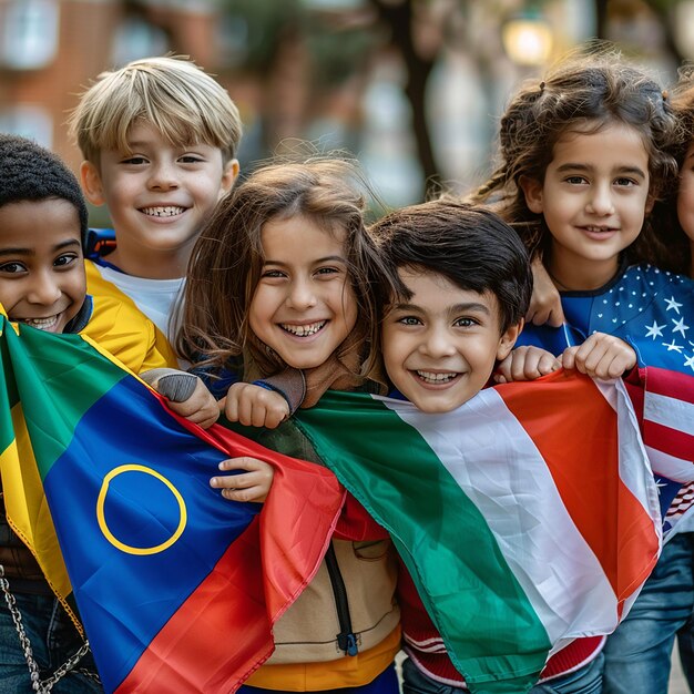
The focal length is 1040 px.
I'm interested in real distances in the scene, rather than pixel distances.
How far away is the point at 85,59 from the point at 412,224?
80.0ft

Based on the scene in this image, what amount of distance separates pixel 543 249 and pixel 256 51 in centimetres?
1688

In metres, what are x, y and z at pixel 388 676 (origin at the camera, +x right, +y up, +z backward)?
(0.12, -0.93, -2.91)

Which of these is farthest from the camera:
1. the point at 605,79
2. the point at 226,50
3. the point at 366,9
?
the point at 226,50

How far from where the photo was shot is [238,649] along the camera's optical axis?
8.68ft

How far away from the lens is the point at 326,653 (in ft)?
8.96

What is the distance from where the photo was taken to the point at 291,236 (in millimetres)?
2727

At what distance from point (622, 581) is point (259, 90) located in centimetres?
2040

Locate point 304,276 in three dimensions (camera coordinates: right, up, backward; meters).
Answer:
(-0.11, 0.19, -2.74)

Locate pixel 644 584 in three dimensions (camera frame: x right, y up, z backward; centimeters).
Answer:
(90, -72, -314)

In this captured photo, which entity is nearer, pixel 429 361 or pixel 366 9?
pixel 429 361

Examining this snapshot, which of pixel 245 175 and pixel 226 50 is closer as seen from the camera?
pixel 245 175

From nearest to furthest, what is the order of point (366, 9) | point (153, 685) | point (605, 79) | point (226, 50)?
1. point (153, 685)
2. point (605, 79)
3. point (366, 9)
4. point (226, 50)

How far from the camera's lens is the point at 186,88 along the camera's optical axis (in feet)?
11.0

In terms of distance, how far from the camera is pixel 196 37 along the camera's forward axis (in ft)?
83.2

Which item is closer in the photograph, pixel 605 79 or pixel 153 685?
pixel 153 685

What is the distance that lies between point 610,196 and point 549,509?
0.91m

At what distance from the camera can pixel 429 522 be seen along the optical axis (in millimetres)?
2791

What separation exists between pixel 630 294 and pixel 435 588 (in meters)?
1.06

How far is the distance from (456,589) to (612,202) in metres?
1.17

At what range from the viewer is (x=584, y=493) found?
285cm

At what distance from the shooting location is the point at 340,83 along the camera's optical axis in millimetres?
20281

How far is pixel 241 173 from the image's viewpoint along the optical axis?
350cm
